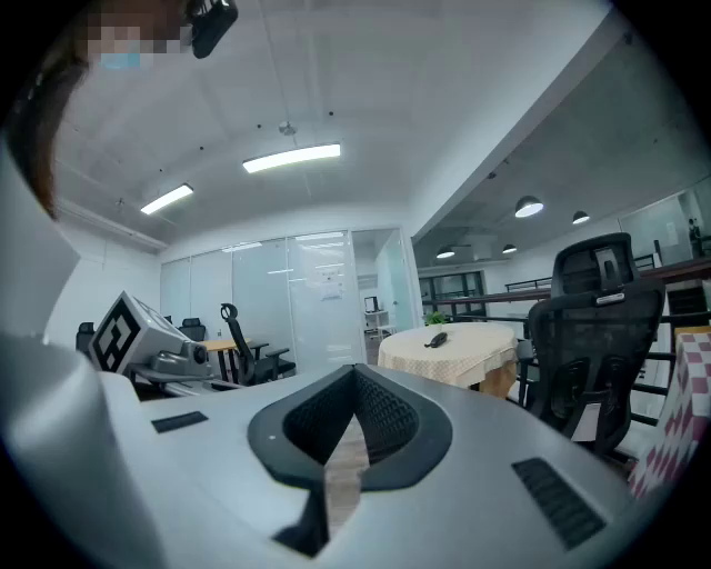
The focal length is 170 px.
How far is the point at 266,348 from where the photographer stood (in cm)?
247.2

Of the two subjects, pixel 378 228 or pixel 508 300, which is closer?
pixel 508 300

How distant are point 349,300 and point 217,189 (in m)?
3.36

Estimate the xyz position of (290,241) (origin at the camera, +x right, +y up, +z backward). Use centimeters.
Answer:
(-112.1, 69.1, -271.9)

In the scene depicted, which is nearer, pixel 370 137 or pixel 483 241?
pixel 370 137

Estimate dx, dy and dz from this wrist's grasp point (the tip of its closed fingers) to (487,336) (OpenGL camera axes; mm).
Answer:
(866, -302, -802)

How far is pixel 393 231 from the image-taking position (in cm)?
294.4

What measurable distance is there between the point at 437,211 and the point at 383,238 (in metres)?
1.27

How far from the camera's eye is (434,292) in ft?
19.15

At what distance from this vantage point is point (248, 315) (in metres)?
2.52

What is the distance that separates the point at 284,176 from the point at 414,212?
2421 mm

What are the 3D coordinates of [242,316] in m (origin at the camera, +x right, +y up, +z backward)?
(-1.930, -0.581, -2.513)

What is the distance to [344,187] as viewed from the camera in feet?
9.41

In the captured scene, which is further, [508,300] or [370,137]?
[370,137]

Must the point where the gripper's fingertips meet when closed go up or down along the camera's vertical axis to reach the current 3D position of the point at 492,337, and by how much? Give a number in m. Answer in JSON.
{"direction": "down", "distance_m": 0.295}

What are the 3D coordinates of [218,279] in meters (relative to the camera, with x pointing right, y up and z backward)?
(-2.514, 0.047, -2.558)

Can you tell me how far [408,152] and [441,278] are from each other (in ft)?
15.88

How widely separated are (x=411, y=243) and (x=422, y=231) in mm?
294

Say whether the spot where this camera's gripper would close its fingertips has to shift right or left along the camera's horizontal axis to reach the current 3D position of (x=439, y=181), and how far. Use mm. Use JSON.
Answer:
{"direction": "right", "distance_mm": 1044}

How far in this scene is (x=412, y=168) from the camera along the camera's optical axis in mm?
2368

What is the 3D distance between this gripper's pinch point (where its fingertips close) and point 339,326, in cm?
259.9

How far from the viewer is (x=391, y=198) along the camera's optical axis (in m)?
2.90

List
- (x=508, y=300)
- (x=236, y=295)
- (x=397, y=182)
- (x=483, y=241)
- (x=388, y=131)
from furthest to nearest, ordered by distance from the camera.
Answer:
(x=483, y=241) → (x=397, y=182) → (x=236, y=295) → (x=388, y=131) → (x=508, y=300)

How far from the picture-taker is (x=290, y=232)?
2.74m

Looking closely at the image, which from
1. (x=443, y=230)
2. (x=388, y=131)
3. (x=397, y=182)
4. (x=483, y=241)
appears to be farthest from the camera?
(x=443, y=230)

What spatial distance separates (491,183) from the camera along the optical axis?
2.90 m

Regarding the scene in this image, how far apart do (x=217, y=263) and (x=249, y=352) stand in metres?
2.20
